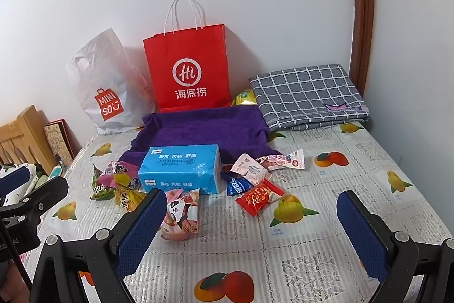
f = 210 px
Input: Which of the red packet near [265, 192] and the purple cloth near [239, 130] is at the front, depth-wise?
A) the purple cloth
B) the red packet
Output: B
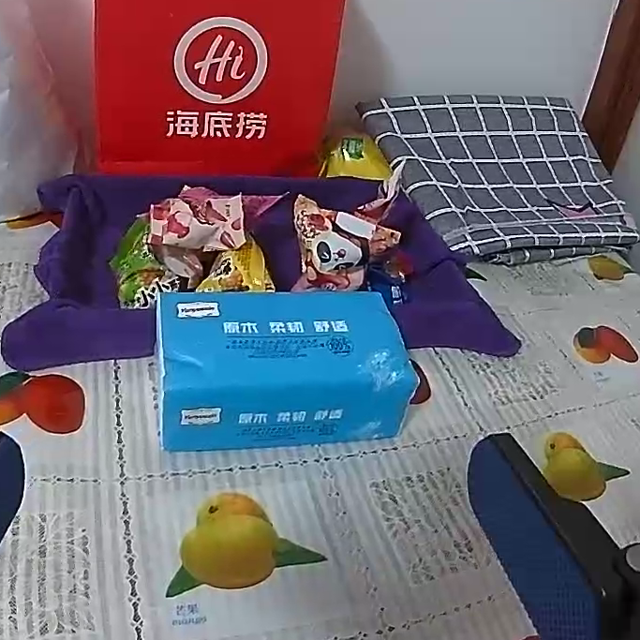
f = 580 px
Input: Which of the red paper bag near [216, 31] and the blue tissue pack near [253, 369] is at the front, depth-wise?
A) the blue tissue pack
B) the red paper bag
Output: A
